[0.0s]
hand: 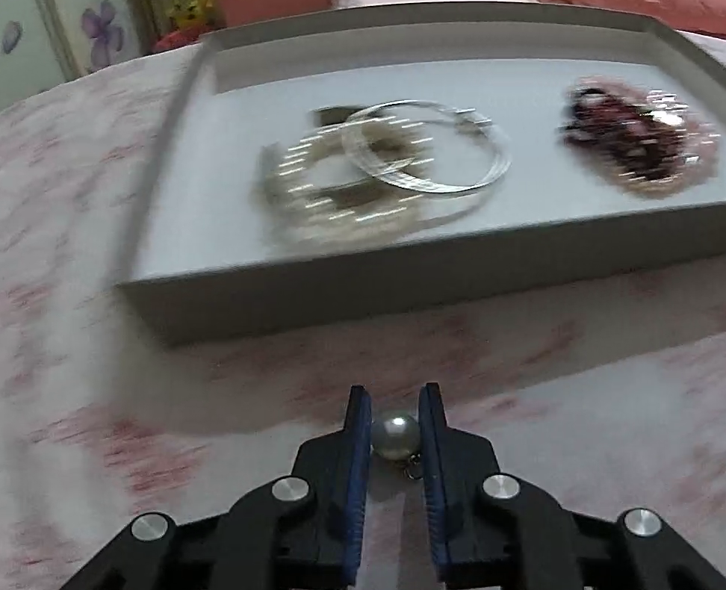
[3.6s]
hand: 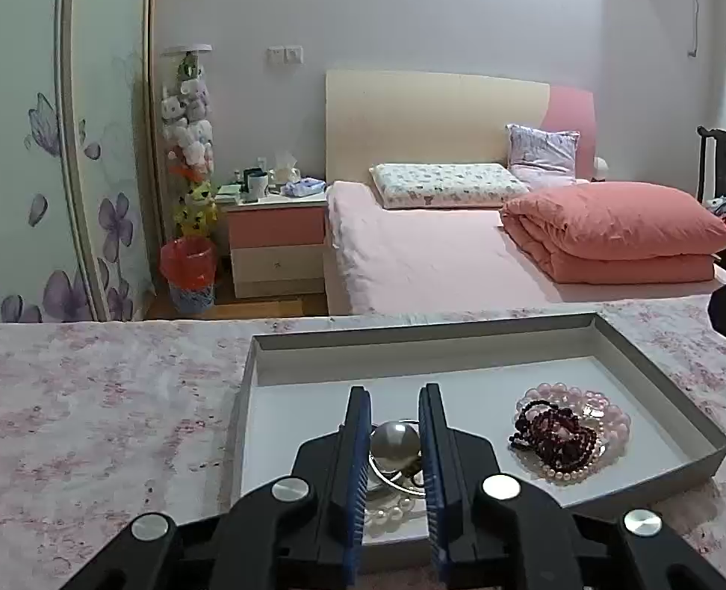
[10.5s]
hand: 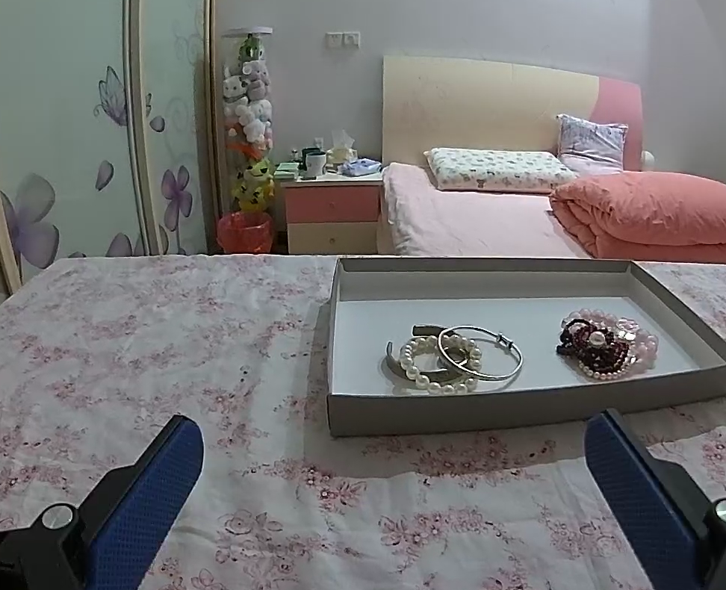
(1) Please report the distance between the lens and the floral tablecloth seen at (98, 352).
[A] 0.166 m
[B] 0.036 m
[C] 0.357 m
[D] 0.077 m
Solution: [C]
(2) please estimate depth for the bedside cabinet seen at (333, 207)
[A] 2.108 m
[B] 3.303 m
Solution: [A]
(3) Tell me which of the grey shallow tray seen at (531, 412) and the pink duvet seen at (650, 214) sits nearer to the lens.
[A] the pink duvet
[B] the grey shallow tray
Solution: [B]
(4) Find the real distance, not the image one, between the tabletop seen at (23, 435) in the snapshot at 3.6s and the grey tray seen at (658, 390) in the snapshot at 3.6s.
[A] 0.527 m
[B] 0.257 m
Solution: [A]
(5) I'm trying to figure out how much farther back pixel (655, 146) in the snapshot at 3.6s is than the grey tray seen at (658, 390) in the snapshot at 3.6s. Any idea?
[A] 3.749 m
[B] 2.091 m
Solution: [B]
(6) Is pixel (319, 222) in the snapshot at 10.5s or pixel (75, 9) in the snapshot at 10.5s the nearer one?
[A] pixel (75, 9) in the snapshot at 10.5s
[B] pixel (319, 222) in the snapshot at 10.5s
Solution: [A]
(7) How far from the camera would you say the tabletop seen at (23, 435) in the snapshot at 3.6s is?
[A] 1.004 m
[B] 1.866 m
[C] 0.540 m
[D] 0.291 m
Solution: [D]
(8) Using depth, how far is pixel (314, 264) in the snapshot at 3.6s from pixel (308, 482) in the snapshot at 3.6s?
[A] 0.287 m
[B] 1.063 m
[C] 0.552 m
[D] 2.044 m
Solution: [D]
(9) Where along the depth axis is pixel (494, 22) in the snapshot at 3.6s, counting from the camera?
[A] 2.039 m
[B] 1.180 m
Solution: [A]
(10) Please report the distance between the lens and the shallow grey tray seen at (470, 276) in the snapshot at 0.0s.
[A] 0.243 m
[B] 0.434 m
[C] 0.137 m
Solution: [C]
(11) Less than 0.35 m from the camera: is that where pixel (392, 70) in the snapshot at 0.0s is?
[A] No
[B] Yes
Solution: [B]
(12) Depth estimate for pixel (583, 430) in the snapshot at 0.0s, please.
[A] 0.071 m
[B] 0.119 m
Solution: [B]
